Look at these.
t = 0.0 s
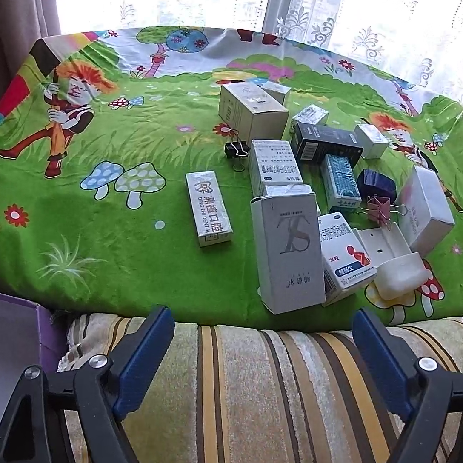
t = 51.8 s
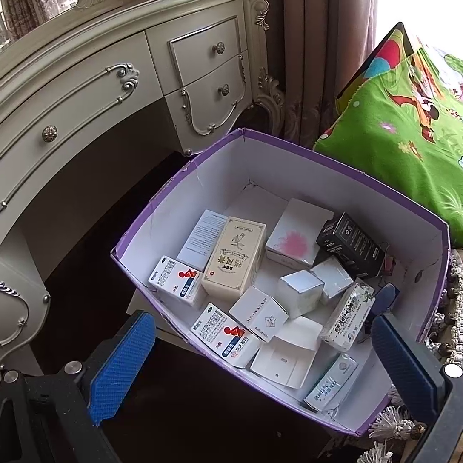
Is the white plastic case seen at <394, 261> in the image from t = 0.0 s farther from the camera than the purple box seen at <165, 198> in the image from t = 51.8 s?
No

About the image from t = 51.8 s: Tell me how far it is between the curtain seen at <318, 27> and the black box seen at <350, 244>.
Around 58.7 centimetres

